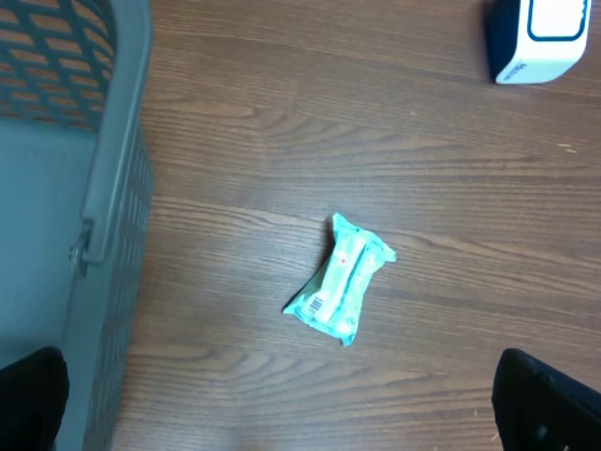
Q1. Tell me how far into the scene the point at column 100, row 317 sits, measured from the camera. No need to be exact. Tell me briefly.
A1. 20cm.

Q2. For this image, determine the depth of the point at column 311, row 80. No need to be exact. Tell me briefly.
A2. It's 51cm away.

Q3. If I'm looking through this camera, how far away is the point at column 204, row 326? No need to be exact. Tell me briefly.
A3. The point at column 204, row 326 sits about 45cm away.

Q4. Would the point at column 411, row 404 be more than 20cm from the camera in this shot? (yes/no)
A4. Yes

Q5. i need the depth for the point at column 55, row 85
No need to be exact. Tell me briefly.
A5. The camera is 34cm from the point at column 55, row 85.

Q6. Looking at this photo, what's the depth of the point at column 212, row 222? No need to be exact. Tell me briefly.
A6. 46cm from the camera.

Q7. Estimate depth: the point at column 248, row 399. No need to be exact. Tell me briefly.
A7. 45cm or so.

